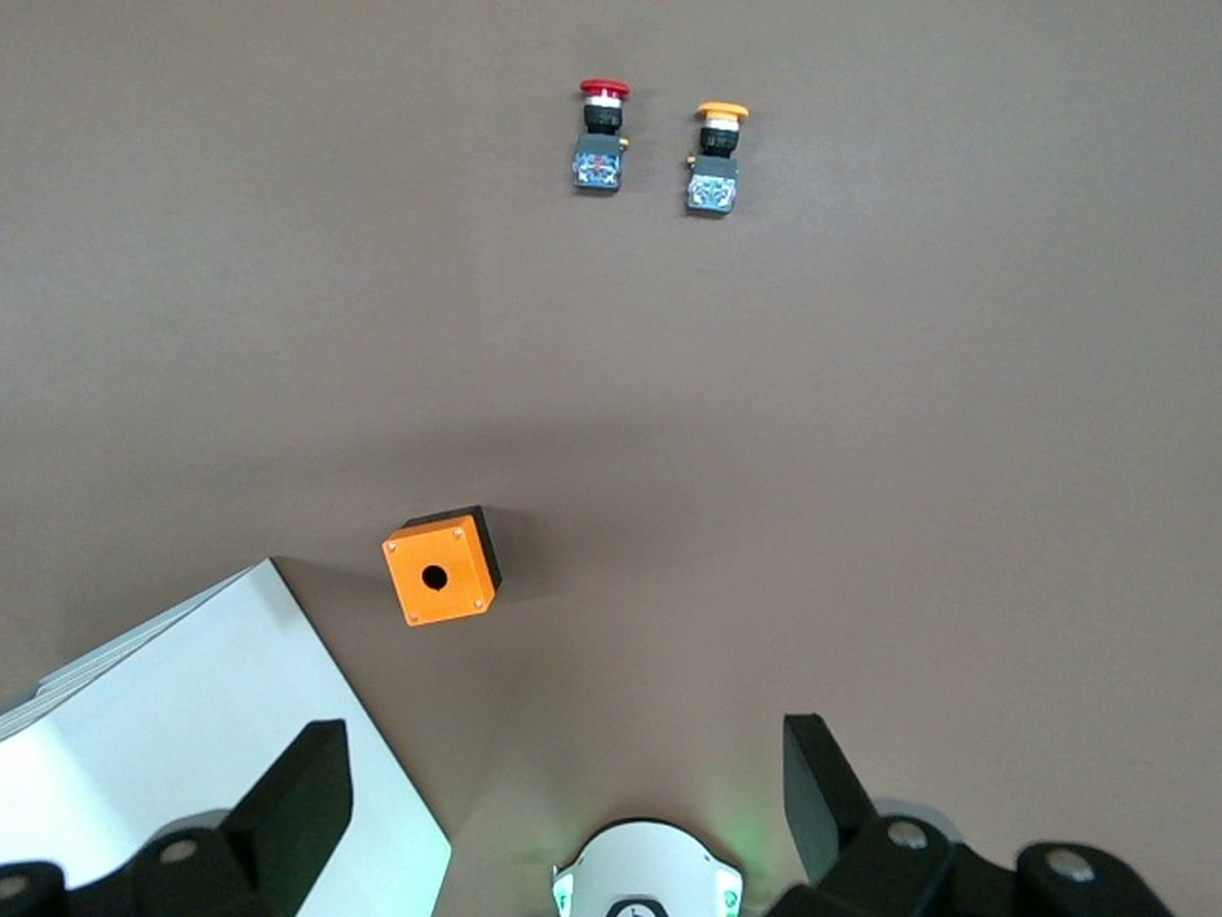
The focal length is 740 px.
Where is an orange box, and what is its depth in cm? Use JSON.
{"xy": [440, 558], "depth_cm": 61.1}
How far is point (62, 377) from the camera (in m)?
0.66
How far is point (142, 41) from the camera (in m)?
0.59
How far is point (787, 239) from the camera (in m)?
0.59
